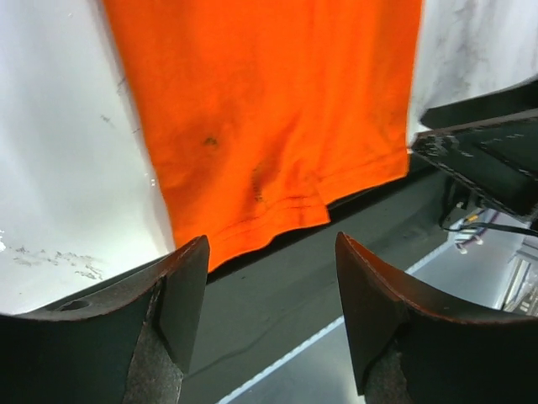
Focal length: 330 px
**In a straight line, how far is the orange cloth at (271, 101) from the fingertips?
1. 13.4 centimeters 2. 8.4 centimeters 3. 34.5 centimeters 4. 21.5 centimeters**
2. 8.4 centimeters

